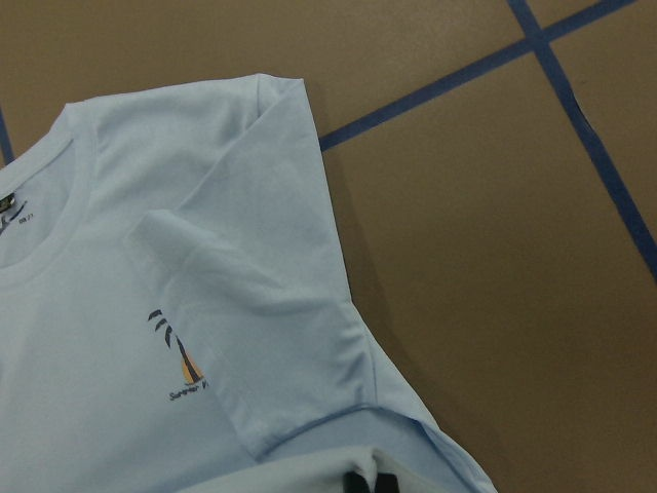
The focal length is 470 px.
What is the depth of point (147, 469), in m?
0.32
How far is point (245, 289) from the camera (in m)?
0.32
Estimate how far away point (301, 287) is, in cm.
31.2
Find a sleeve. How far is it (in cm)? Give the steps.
Location: (240, 264)
Edge pixels: (154, 293), (339, 245)
Apparent span = √((339 − 154)² + (293 − 245)²) = 191 px
Actual span ≈ 13.7 cm
Depth = focal length × actual span / apparent span = 470 × 13.7 / 191 = 33.7 cm
